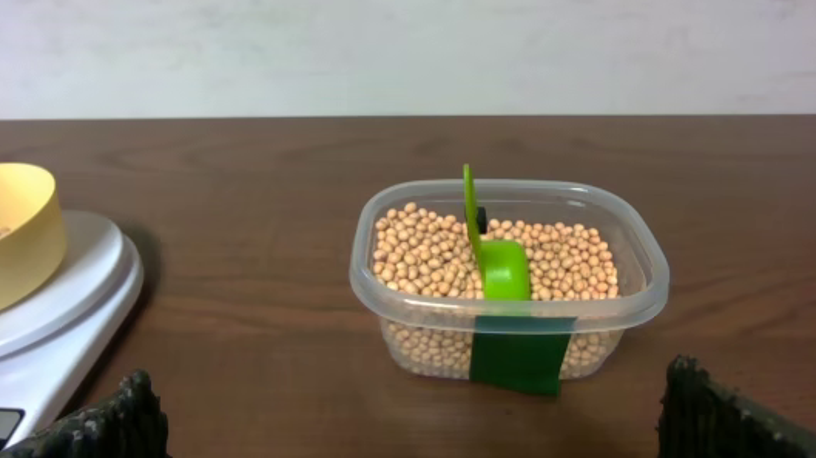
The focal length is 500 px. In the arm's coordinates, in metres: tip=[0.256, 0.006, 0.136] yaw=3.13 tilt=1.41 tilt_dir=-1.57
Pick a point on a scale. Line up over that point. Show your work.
Scale: pixel (0, 366)
Going straight down, the gripper lands: below the image
Offset right in the image ≈ -0.220 m
Offset up in the image ≈ 0.122 m
Image right, in the arm's axes = (cos(yaw), sin(yaw)) = (cos(3.13), sin(3.13)) = (-1.000, 0.012)
Image up, in the arm's axes = (-sin(yaw), cos(yaw)) = (-0.012, -1.000)
Move = offset right × image right + offset up × image up = -0.220 × (-1.000, 0.012) + 0.122 × (-0.012, -1.000) = (0.219, -0.125) m
Target = tip + move = (0.256, 0.006) + (0.219, -0.125) = (0.475, -0.119) m
Length of the move = √(0.219² + (-0.125)²) = 0.252 m
Already lined up (within 0.02 m)? 0.252 ≥ 0.02, so no
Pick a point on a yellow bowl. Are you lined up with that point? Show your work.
Yellow bowl: pixel (0, 195)
Going straight down, the gripper lands: below the image
Offset right in the image ≈ -0.266 m
Offset up in the image ≈ 0.224 m
Image right, in the arm's axes = (cos(yaw), sin(yaw)) = (cos(3.13), sin(3.13)) = (-1.000, 0.012)
Image up, in the arm's axes = (-sin(yaw), cos(yaw)) = (-0.012, -1.000)
Move = offset right × image right + offset up × image up = -0.266 × (-1.000, 0.012) + 0.224 × (-0.012, -1.000) = (0.263, -0.227) m
Target = tip + move = (0.256, 0.006) + (0.263, -0.227) = (0.519, -0.221) m
Length of the move = √(0.263² + (-0.227)²) = 0.347 m
Lined up (within 0.02 m)? 0.347 ≥ 0.02, so no
